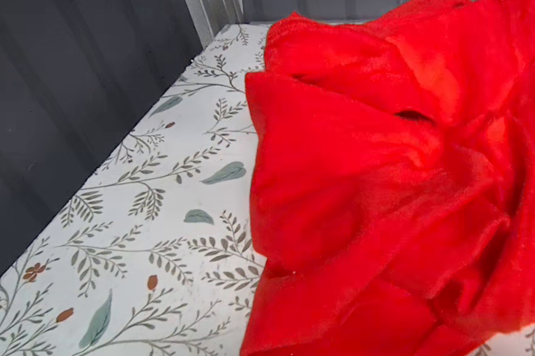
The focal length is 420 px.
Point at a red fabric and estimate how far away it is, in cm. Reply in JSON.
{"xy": [433, 234], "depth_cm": 14.7}
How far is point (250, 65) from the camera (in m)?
0.389
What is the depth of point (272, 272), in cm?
19.3
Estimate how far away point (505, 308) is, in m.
0.143
